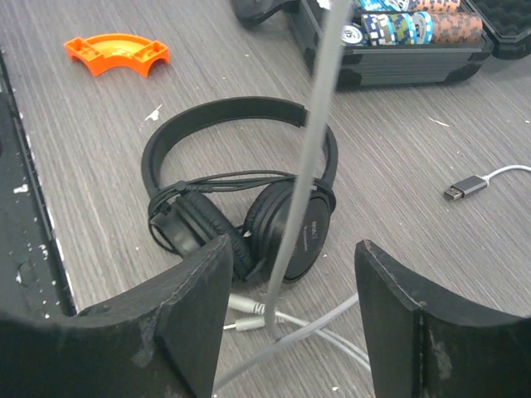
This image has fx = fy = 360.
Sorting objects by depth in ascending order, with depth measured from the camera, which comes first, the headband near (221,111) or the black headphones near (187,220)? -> the black headphones
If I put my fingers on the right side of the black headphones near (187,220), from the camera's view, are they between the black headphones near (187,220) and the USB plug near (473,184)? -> yes
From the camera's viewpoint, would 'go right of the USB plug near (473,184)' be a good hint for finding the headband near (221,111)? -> no
